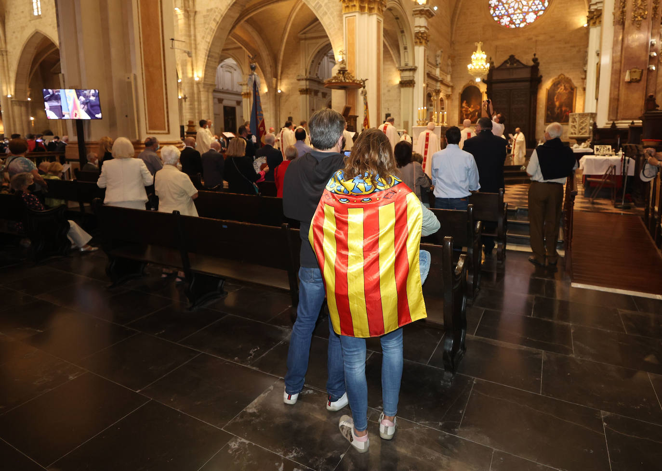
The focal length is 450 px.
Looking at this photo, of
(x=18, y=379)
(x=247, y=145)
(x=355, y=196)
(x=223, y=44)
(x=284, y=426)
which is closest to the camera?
(x=355, y=196)

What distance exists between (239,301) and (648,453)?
3320mm

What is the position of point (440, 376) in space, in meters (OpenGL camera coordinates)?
(0.73, -0.95, -3.01)

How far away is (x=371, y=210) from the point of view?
1.98m

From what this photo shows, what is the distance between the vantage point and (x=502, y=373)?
3.04m

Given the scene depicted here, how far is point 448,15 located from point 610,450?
973 inches

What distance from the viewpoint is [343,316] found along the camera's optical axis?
2.12 metres

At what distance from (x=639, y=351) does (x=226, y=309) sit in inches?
134

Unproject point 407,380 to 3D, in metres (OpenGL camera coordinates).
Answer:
(0.51, -0.96, -2.98)

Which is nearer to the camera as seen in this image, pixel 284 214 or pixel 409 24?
pixel 284 214

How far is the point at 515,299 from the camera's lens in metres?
4.38

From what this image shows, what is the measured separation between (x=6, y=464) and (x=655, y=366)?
3.96 metres

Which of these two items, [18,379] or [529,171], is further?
[529,171]

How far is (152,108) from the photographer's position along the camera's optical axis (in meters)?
8.70

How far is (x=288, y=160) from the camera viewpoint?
615 cm

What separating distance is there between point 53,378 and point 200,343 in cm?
100

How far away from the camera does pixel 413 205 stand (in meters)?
2.00

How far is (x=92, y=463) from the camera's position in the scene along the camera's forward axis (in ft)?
7.33

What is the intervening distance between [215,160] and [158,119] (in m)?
3.09

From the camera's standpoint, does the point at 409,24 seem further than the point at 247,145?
Yes

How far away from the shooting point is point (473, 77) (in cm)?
2342

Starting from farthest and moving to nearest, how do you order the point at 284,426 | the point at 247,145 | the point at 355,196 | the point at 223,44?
1. the point at 223,44
2. the point at 247,145
3. the point at 284,426
4. the point at 355,196

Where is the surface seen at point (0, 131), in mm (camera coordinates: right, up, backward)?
(-18015, 5668, -24375)
